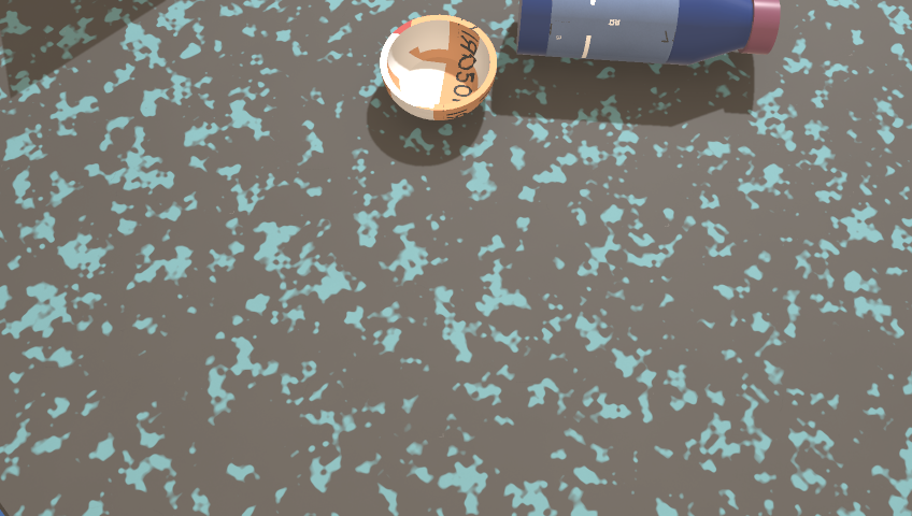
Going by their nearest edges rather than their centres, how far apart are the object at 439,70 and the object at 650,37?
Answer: 12mm
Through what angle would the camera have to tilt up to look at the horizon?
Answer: 66 degrees
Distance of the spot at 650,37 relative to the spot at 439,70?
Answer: 111mm
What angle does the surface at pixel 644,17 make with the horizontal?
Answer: 41 degrees
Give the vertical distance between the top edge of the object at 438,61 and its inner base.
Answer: 20mm
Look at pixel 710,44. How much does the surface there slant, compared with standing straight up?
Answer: 14 degrees
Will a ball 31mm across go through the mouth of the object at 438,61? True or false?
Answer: True
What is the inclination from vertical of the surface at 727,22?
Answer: 46 degrees
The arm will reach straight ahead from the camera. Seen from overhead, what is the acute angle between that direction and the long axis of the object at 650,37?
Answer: 87 degrees
